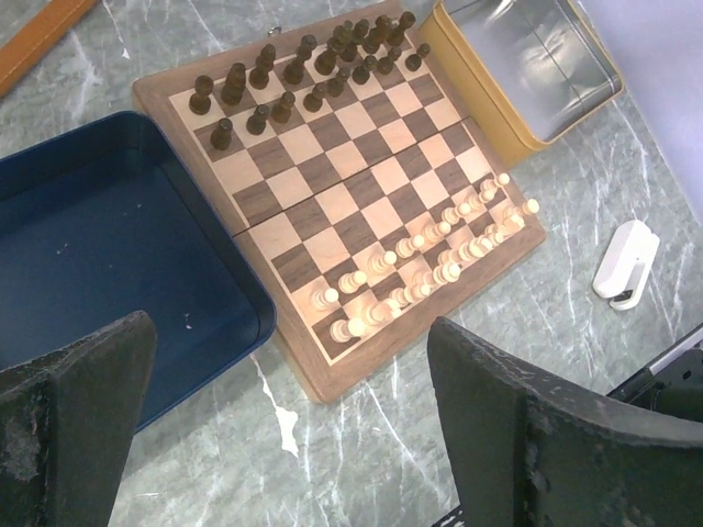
- Estimate depth: the point at (410,168).
A: 438mm
B: 939mm
- A
- How far off is the point at (402,160) from whoever took this picture?
A: 632mm
B: 436mm
- B
- Tell me how far it is between the point at (604,295) and the point at (76,40).
A: 161mm
B: 299mm
C: 555mm
- C
- what is distance of the point at (76,40) to the camera
A: 363mm
B: 242mm
C: 816mm
D: 544mm
- A
